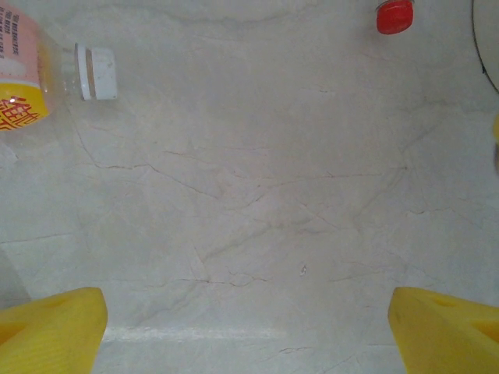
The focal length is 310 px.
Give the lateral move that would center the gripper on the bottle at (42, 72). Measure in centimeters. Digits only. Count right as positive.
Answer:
-10.6
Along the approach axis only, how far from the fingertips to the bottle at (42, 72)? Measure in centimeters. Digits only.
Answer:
10.1
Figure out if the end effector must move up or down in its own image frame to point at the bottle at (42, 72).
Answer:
up
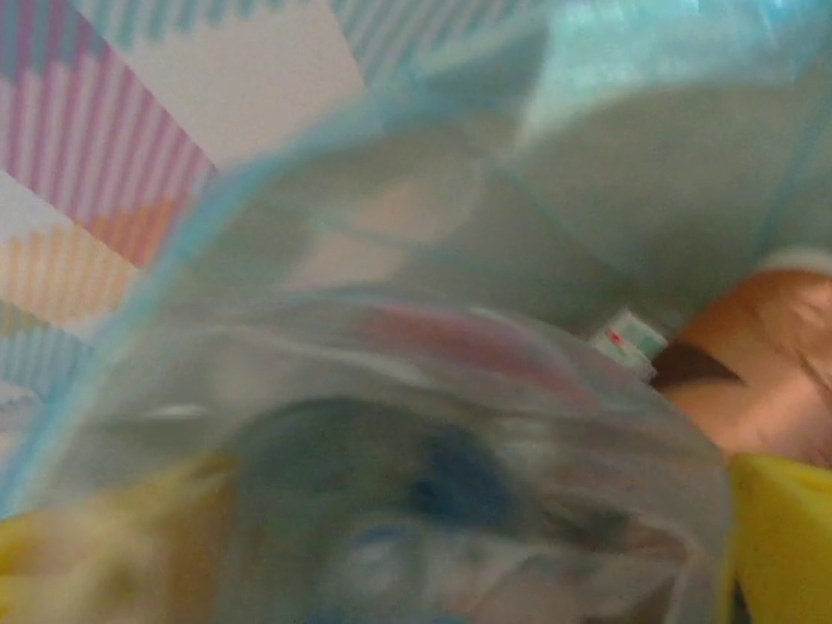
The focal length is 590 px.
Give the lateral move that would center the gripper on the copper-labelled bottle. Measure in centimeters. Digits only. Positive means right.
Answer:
8.2
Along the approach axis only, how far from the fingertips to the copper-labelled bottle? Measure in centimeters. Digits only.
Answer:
5.1
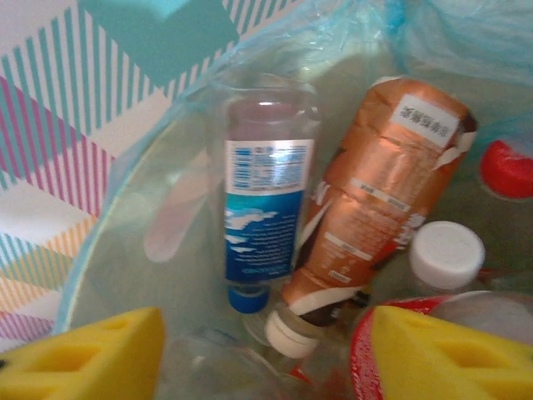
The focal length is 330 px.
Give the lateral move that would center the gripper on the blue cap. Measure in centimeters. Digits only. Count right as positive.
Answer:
-1.2
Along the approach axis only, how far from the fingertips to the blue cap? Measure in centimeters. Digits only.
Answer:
10.9
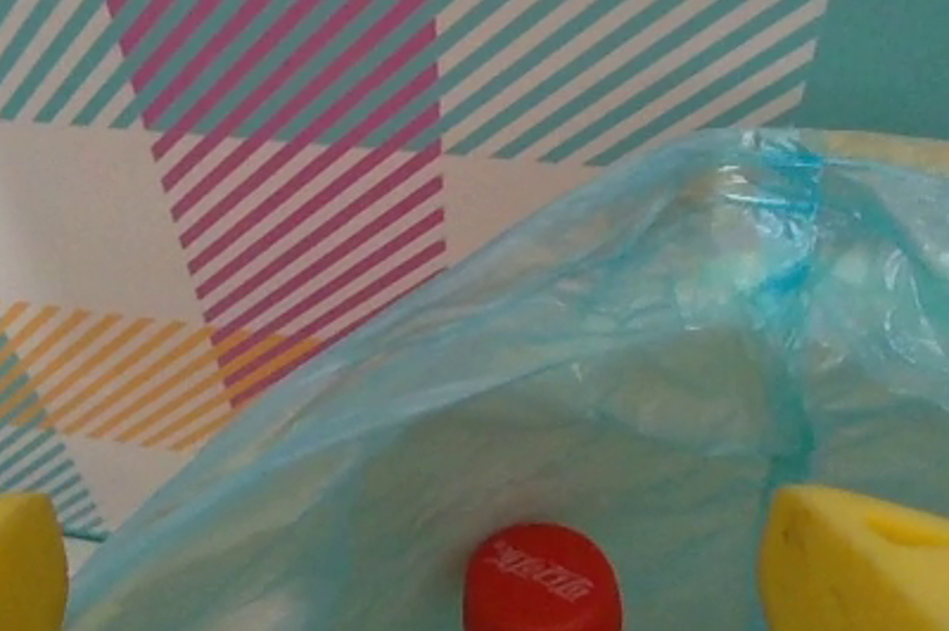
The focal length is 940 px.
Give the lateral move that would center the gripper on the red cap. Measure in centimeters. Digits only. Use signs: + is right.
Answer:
2.6
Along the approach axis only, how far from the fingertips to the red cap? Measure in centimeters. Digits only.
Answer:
5.9
